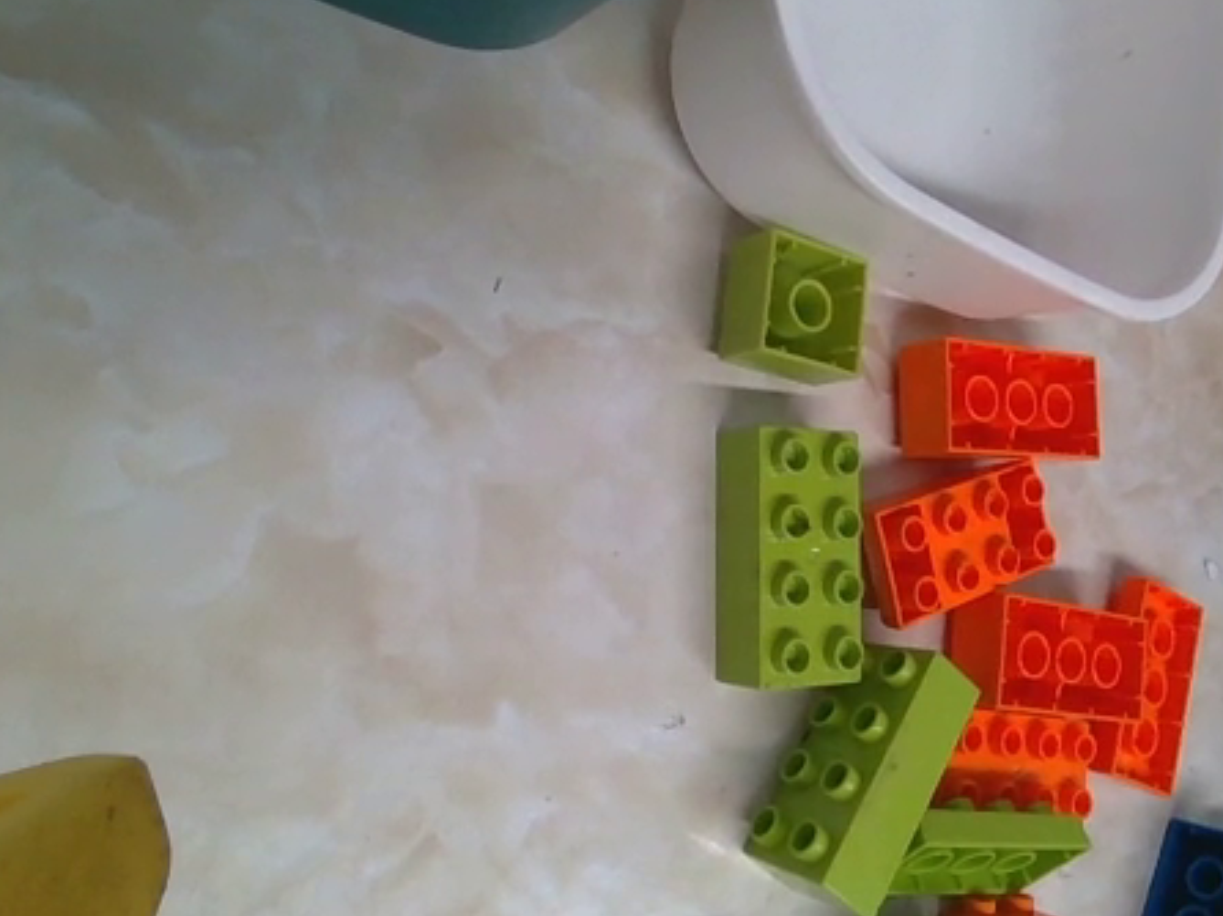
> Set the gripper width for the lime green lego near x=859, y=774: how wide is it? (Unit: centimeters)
Approximately 3.5 cm.
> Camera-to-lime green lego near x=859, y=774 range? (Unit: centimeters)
Approximately 25.8 cm.
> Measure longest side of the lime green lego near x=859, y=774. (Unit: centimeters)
Approximately 6.3 cm.
